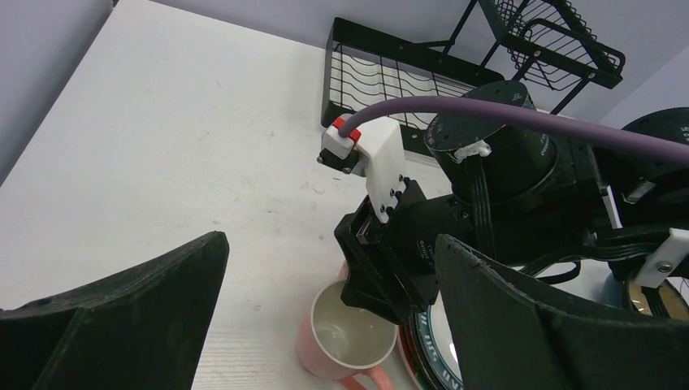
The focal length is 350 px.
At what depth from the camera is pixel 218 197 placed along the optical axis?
1.510 feet

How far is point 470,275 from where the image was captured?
0.107m

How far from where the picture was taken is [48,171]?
40.7cm

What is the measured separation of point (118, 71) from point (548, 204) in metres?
0.599

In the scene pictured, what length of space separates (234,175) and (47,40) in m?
0.305

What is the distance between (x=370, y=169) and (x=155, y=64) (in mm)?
496

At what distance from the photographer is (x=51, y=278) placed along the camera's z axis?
347mm

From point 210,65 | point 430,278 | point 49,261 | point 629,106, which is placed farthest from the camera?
point 629,106

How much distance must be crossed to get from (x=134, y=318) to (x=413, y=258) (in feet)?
0.641

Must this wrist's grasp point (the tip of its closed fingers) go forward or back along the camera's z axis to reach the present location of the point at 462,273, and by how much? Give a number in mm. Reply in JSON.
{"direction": "back", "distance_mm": 36}

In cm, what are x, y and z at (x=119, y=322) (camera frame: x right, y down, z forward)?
(-5.0, 2.8, 7.8)

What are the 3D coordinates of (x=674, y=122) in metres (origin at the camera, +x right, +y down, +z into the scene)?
(0.168, -0.039, 0.175)

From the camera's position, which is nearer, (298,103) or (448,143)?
(448,143)

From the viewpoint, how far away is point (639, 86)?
0.883 metres

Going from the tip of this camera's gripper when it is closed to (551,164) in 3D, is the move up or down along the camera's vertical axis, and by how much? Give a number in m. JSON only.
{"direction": "up", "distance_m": 0.035}

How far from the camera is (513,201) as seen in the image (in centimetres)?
18.6

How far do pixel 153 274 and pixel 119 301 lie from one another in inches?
0.63

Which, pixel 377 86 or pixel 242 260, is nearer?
pixel 242 260

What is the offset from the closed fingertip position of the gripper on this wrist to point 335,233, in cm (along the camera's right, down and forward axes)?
(0.0, 0.8, 10.7)

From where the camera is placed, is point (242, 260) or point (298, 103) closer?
point (242, 260)

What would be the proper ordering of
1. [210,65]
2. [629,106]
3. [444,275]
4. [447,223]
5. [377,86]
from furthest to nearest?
[629,106], [377,86], [210,65], [447,223], [444,275]

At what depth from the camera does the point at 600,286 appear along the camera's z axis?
0.596 metres

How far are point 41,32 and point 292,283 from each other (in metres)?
0.461

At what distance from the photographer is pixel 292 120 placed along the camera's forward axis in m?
0.590

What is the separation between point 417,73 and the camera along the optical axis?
30.93 inches

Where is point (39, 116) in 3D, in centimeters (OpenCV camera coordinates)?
(-39.9, -10.9, 45.7)

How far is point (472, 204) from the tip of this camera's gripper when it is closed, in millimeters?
85
